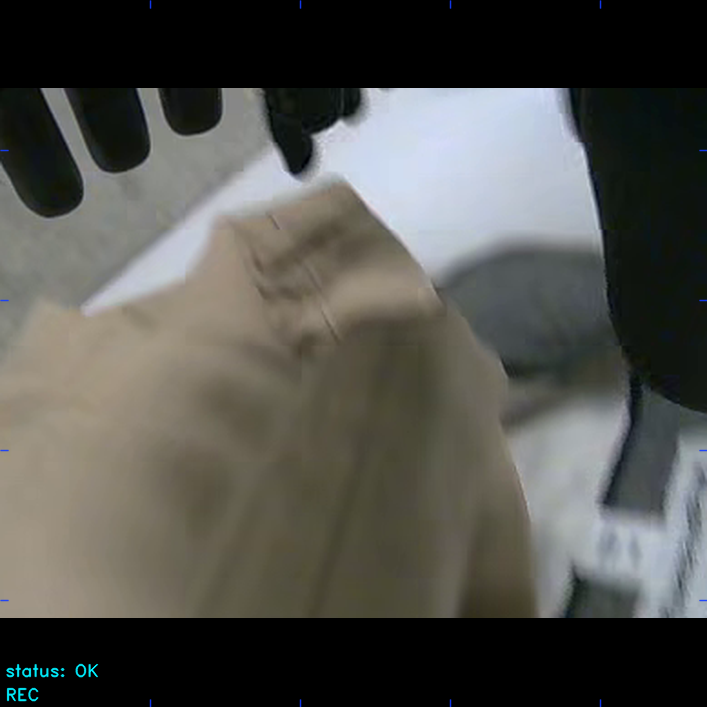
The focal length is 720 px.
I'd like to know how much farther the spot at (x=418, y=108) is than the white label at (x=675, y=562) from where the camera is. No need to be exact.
18 inches
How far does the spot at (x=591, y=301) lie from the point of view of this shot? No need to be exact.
12 inches
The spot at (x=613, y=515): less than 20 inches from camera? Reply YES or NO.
YES
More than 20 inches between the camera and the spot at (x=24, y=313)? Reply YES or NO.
YES
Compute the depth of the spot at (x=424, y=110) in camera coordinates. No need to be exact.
25 inches
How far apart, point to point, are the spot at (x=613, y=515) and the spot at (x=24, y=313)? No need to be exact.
23 inches
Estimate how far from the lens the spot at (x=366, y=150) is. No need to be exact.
25 inches
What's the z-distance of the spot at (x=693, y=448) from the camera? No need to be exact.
9 inches
